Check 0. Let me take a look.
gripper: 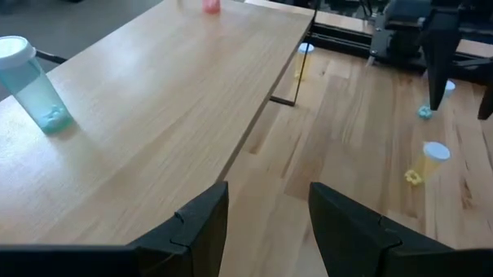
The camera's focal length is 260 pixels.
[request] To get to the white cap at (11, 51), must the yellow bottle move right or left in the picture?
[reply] left
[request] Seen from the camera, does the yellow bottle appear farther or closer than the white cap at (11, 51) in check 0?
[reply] farther
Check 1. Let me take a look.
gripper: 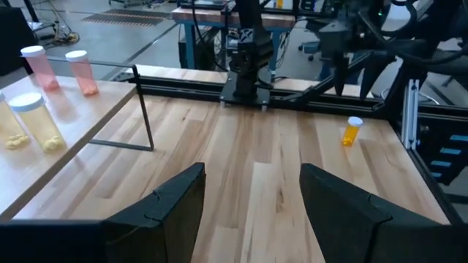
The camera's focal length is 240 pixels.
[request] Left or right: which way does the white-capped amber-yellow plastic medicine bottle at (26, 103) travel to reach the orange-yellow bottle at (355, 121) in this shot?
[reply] right
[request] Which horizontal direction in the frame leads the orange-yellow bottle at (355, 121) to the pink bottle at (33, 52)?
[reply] left
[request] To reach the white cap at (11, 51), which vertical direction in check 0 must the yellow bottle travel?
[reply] up
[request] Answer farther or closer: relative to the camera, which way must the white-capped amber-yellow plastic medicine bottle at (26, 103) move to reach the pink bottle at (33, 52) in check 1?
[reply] farther
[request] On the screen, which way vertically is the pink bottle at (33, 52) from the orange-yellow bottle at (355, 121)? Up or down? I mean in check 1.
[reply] up
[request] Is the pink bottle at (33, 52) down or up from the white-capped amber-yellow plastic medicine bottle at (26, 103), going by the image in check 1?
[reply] up
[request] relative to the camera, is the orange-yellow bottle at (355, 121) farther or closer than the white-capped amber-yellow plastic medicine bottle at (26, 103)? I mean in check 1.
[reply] farther
